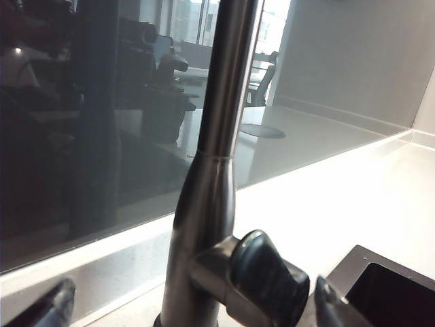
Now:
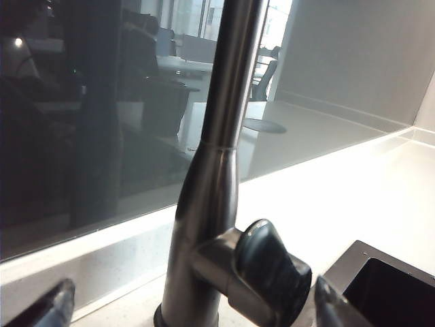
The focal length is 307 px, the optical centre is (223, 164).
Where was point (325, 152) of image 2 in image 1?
[323, 156]
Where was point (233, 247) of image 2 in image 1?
[229, 257]
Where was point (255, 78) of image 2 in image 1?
[253, 83]
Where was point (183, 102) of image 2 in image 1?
[182, 109]
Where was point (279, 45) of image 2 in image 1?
[277, 50]
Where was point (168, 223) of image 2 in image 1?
[166, 231]
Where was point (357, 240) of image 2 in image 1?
[357, 245]
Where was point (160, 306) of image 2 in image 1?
[159, 316]
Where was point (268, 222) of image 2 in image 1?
[262, 233]
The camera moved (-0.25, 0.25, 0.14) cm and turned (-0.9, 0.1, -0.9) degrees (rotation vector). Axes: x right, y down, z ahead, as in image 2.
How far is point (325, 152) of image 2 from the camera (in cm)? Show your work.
Match in image 1: (323, 156)
Lens distortion: small
With the camera's turn undone = (323, 156) rotated by (0.9, -0.1, 0.9) degrees = (323, 153)
Parallax in x = 323 - 325 = -2 px, too small to triangulate
Estimated depth ≈ 58.0 cm
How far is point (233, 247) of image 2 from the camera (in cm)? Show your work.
Match in image 1: (229, 257)
Lens distortion: small
With the camera's turn undone = (229, 257) rotated by (0.9, -0.1, 0.9) degrees = (227, 252)
Parallax in x = 227 - 233 = -6 px, too small to triangulate
Estimated depth ≈ 18.7 cm
